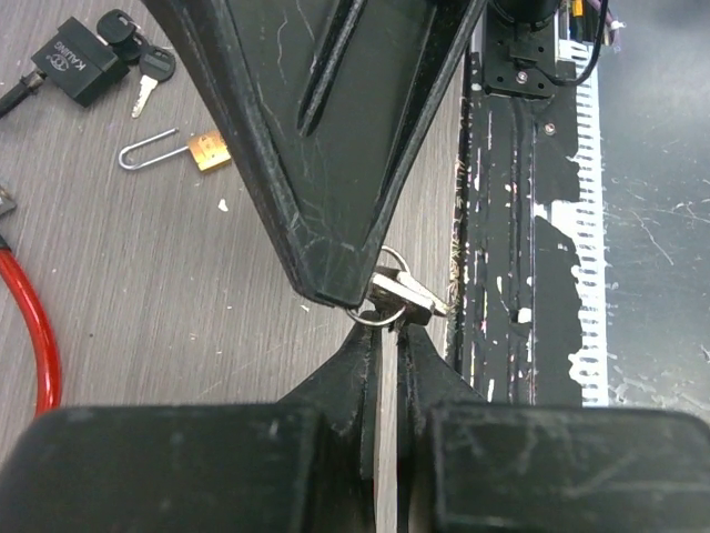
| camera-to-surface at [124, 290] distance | 374 mm |
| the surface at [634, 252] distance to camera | 414 mm |
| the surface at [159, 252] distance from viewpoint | 383 mm |
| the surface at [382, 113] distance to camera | 102 mm |
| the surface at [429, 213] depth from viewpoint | 409 mm |
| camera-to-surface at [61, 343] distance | 362 mm |
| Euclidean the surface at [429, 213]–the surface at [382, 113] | 313 mm |
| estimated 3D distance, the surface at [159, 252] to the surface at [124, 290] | 37 mm |
